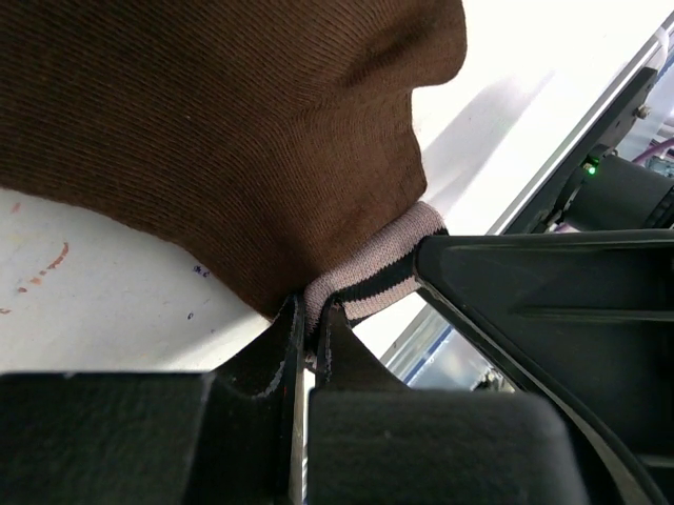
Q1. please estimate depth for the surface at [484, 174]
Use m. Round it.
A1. 0.22 meters

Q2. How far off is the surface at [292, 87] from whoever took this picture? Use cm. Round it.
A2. 10 centimeters

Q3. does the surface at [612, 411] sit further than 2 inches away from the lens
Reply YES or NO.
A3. YES

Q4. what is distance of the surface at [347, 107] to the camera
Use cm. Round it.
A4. 11 centimeters

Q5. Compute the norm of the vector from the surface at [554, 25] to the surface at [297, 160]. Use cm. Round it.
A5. 15 centimeters

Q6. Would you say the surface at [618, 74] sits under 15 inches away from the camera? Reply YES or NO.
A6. YES

